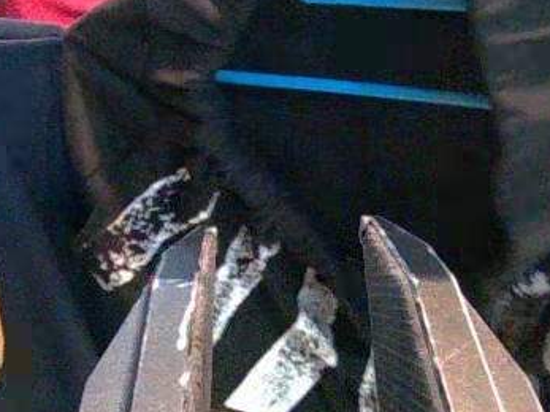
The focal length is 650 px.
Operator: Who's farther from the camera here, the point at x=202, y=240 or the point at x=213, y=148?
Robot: the point at x=213, y=148
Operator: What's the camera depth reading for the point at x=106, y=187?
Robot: ~381 millimetres
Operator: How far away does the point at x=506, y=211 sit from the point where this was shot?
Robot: ~293 millimetres
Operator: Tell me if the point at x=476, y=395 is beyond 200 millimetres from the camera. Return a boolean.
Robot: false
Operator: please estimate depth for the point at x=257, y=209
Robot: ~389 millimetres
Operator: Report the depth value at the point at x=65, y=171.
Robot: ~380 millimetres
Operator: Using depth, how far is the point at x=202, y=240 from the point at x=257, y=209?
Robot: ~281 millimetres
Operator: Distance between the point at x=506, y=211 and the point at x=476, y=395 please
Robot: ~232 millimetres
